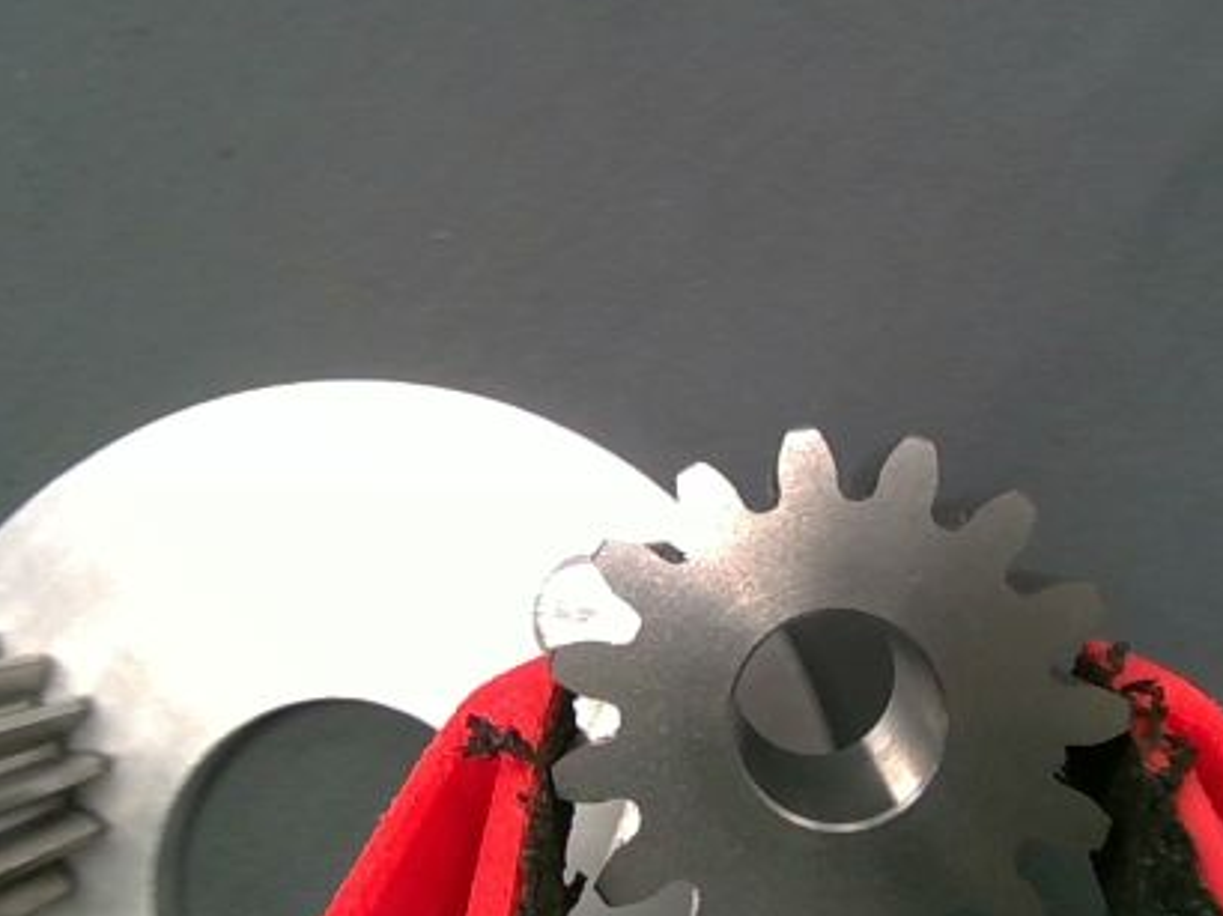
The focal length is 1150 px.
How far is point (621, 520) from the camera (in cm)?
15.7
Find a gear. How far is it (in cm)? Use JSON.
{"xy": [890, 827], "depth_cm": 7.7}
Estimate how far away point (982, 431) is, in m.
0.167
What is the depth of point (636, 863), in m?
0.077
